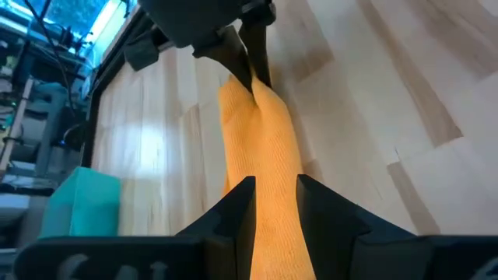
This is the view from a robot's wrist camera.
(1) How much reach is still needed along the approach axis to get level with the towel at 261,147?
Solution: 0.11 m
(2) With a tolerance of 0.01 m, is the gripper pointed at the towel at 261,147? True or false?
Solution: False
